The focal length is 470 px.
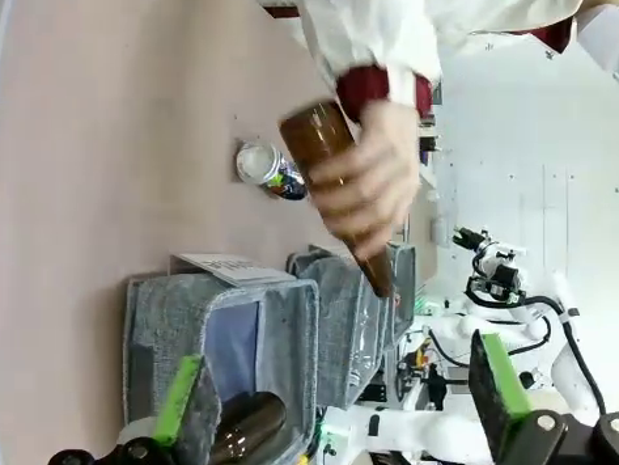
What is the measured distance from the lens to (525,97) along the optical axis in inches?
135.23

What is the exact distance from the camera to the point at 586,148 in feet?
10.551

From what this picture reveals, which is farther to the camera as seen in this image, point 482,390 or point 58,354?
point 58,354

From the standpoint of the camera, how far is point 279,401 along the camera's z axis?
0.556 meters

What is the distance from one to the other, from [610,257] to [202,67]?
3546mm

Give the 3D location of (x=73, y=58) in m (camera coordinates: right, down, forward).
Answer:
(-0.183, -0.134, 0.320)

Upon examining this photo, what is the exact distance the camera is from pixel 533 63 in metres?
3.154

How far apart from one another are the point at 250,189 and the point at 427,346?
6.546 feet

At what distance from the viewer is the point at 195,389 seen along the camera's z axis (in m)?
0.123

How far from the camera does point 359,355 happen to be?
28.94 inches

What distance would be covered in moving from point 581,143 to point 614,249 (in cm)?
86.3

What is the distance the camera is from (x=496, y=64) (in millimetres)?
3286

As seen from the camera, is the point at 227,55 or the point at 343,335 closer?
the point at 227,55

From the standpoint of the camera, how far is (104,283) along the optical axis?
364mm

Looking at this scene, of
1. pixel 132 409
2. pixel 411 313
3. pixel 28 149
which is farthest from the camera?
pixel 411 313

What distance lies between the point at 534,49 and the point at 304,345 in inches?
127.41

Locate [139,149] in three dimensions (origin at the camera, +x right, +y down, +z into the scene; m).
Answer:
(-0.151, -0.073, 0.399)

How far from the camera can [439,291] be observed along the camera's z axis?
3239mm

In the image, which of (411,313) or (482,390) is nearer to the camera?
(482,390)

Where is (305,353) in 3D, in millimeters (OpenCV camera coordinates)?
(-6, 157, 607)

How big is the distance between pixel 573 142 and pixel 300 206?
3333 mm

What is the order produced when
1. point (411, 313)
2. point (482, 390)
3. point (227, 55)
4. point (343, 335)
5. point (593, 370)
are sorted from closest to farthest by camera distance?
point (482, 390), point (227, 55), point (343, 335), point (593, 370), point (411, 313)

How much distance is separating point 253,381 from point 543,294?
909mm
